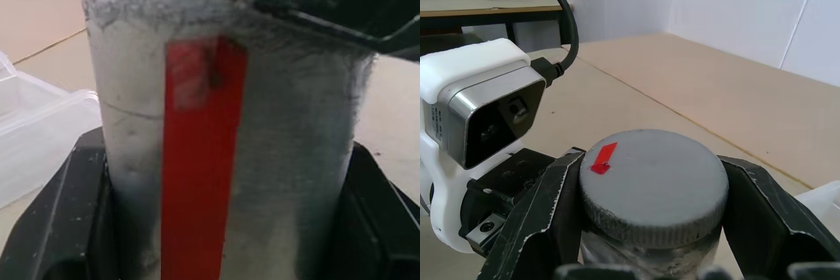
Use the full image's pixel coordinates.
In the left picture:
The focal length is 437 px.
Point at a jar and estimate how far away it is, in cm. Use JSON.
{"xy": [220, 176], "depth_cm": 5.9}
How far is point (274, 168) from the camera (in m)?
0.06
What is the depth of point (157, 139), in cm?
6.1
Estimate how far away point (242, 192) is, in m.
0.06
